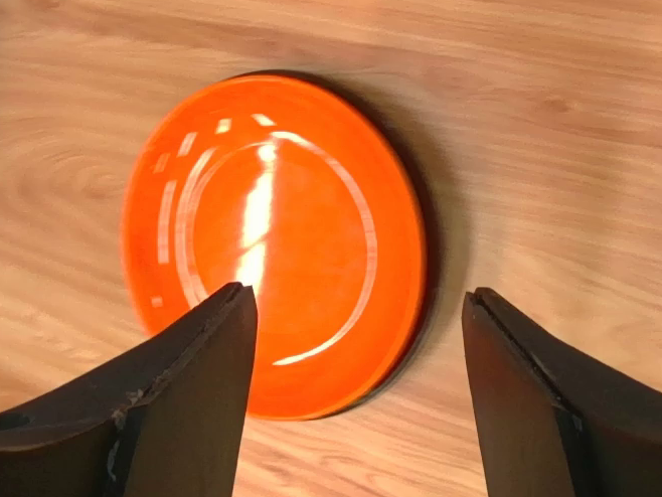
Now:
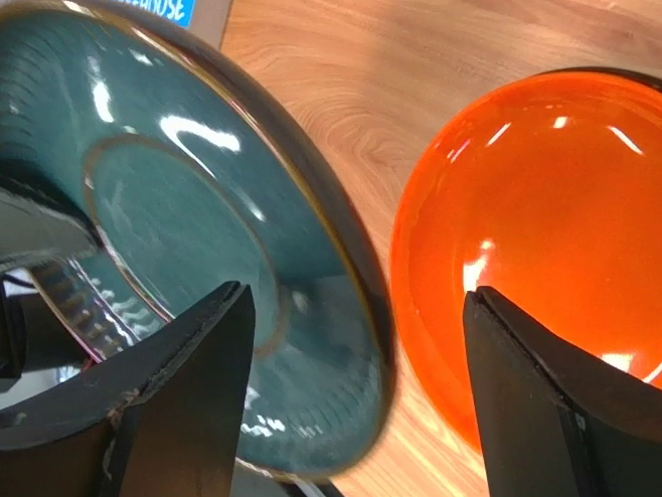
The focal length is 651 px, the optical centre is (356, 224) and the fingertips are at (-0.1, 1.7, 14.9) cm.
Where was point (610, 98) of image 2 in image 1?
[263, 94]
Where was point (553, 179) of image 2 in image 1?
[240, 170]
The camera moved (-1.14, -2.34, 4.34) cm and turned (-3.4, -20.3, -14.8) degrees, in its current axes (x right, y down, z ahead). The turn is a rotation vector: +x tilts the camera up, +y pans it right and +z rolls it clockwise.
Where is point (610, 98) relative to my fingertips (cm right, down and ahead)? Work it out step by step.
Same point in image 1: (263, 94)
Lens distortion: small
With the camera's turn undone = (263, 94) rotated by (3.4, 20.3, 14.8) degrees = (538, 60)
Shift in x = 538 - 610 = -72 px
Pixels from centre = 538 - 356 = 182 px
Depth = (focal length * move right - pixels from centre * move ahead) / shift = (651 * (-1.14) - 182 * 4.34) / (-72) = (-742.14 - 789.88) / (-72) = -1532.02 / (-72) = 21.3 cm
Right of the camera = (x - centre x) * depth / focal length = (610 - 356) * 21.3 / 651 = 8.3 cm
Down from the camera = (y - centre y) * depth / focal length = (98 - 224) * 21.3 / 651 = -4.1 cm
Offset = (right, down, depth) - fingertips = (8.3, -4.1, 21.3) - (-0.1, 1.7, 14.9) = (8.4, -5.8, 6.4) cm
Between the fingers? no
